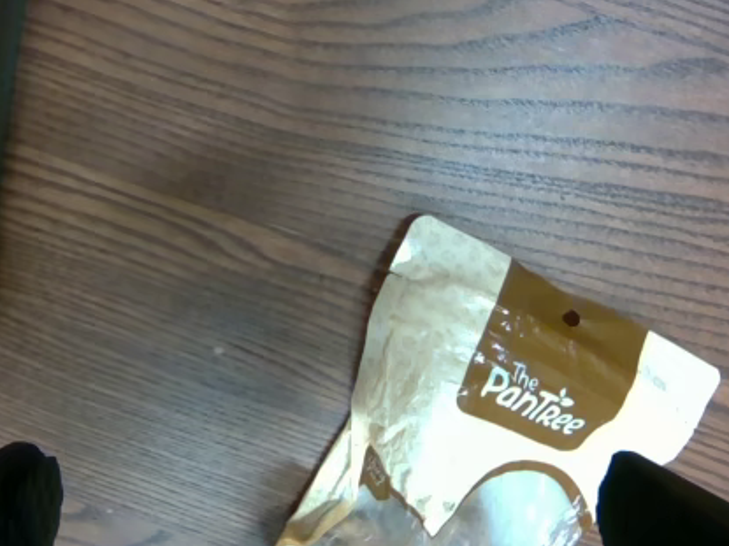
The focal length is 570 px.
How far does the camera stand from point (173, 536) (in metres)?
0.28

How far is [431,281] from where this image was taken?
231 mm

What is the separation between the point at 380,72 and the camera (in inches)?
9.11

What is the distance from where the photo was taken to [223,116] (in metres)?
0.23

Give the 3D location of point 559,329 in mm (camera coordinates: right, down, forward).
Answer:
(79, 23, 238)

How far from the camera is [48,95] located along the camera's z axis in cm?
23.0

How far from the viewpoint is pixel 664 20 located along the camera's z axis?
0.23 m

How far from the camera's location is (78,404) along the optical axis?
0.853ft

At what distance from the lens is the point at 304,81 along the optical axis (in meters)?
0.23

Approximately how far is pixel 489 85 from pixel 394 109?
0.04 m

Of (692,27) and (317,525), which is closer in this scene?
(692,27)

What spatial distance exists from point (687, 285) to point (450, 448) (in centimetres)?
12.4

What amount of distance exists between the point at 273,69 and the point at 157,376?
0.480ft

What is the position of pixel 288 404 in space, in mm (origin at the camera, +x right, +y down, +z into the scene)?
(-35, 61, 262)

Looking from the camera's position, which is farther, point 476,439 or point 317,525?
point 317,525

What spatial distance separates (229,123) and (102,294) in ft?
0.31

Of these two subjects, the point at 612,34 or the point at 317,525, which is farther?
the point at 317,525

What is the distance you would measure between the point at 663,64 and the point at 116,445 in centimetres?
29.0

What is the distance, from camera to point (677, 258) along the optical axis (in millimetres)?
251

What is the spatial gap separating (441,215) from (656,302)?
10.1 cm

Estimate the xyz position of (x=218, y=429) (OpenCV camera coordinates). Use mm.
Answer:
(-69, 74, 264)
